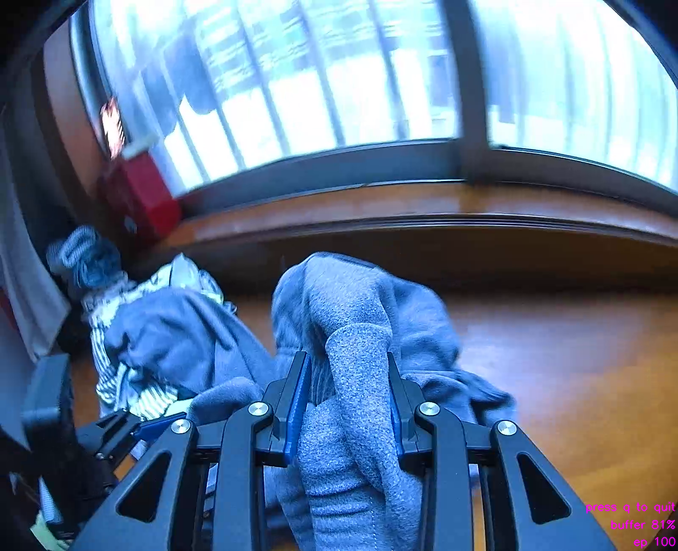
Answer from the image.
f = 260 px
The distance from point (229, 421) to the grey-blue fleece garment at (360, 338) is 5.5 centimeters.
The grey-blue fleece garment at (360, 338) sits 9.6 centimeters from the camera.
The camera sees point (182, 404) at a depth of 23.9 centimeters.
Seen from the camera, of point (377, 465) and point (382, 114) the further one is point (382, 114).
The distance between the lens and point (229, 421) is 6.5 centimeters.
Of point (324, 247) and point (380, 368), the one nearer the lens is point (380, 368).
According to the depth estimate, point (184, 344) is 25.1 centimeters from the camera.
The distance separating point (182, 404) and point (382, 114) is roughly 51.1 centimeters.
